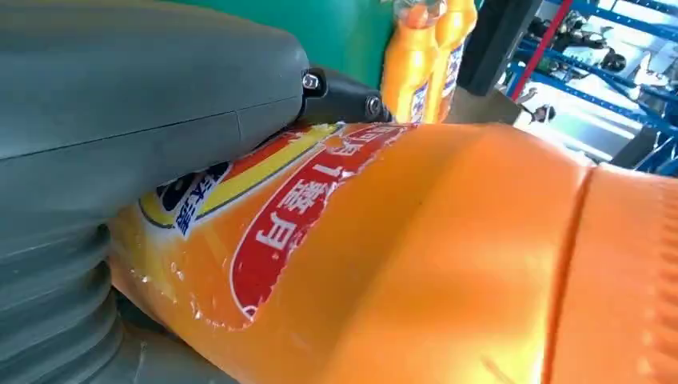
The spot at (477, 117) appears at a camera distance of eighty-nine centimetres.
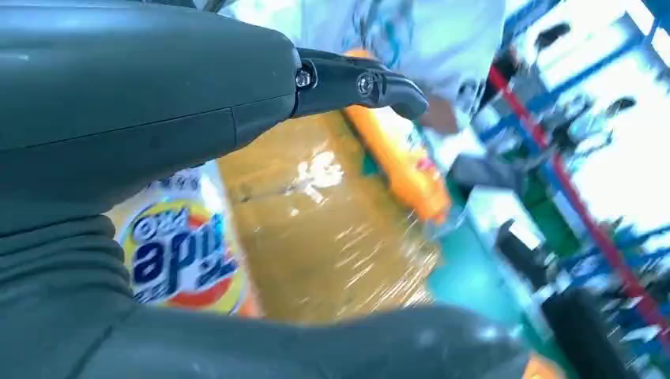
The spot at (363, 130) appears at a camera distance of forty-six centimetres.
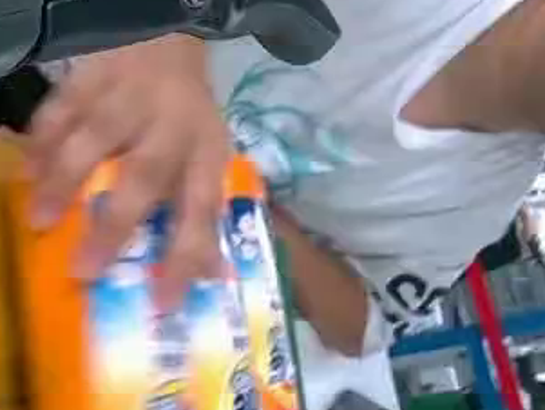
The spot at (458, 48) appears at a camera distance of sixty-eight centimetres.
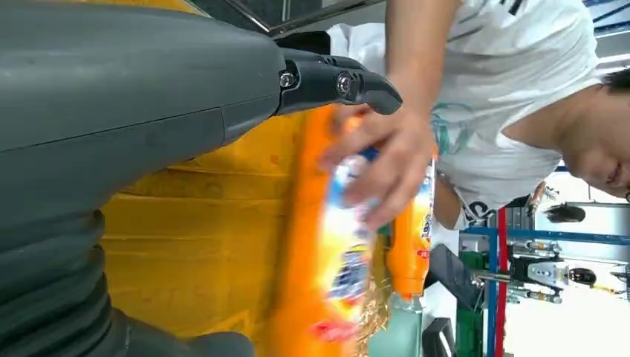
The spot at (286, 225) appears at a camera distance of thirty-one centimetres.
